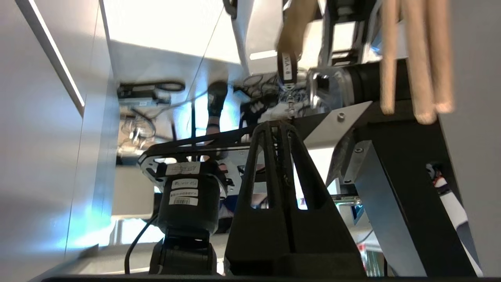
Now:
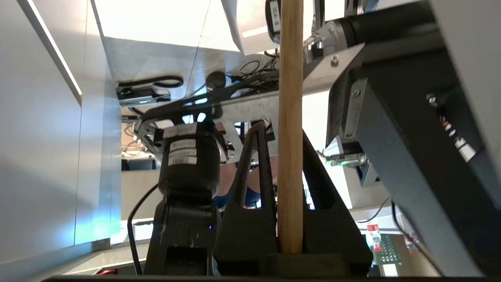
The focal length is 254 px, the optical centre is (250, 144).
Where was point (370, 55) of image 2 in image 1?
[375, 115]
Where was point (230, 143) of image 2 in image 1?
[231, 180]
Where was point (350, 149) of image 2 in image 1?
[347, 189]
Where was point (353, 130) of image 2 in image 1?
[352, 177]
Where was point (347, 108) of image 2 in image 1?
[349, 160]
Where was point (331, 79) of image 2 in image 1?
[337, 135]
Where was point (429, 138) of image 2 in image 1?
[426, 212]
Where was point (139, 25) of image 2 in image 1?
[146, 31]
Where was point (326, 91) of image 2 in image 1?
[331, 147]
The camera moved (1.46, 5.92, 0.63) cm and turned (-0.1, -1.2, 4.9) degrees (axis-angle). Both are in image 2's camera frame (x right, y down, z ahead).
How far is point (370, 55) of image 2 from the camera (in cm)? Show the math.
Match in image 1: (375, 115)
Lens distortion: small
Without the rotation = (375, 115) rotated by (0.1, 1.2, -4.9) degrees = (379, 103)
Shift in y = 103 − 55 = 48 px
Pixels from centre = 103 − 144 = -41 px
Depth = (focal length × move down − pixels from centre × move ahead) ÷ shift = (254 × 5.92 − (-41) × 0.63) ÷ 48 = (1503.68 − (-25.83)) ÷ 48 = 1529.51 ÷ 48 = 31.9 cm
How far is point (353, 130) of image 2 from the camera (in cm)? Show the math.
Match in image 1: (352, 177)
Lens distortion: small
Without the rotation = (352, 177) rotated by (0.1, 1.2, -4.9) degrees = (361, 168)
Shift in y = 168 − 130 = 38 px
Pixels from centre = 168 − 144 = 24 px
Depth = (focal length × move down − pixels from centre × move ahead) ÷ shift = (254 × 5.92 − 24 × 0.63) ÷ 38 = (1503.68 − 15.12) ÷ 38 = 1488.56 ÷ 38 = 39.2 cm
